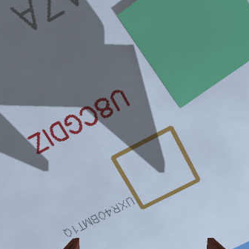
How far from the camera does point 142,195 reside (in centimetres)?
22.5

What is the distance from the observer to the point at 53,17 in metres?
0.197

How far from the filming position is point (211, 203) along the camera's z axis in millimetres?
226

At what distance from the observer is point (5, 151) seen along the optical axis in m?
0.219

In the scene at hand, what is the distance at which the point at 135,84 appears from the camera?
206 mm

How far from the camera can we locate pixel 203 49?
7.48 inches

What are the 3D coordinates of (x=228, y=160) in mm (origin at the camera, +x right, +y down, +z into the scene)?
(78, 27, 217)

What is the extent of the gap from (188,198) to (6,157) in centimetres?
13.7

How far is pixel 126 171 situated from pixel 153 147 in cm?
2.7

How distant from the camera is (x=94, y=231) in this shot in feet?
0.766

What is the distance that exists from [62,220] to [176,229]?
0.089m

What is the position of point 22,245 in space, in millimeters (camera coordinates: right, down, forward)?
(-80, 95, 238)

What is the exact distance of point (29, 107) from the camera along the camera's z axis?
0.211 m

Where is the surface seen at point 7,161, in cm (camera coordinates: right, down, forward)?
(-8.4, 2.7, 22.1)

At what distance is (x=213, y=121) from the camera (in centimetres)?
21.0

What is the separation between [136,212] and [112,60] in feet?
0.378
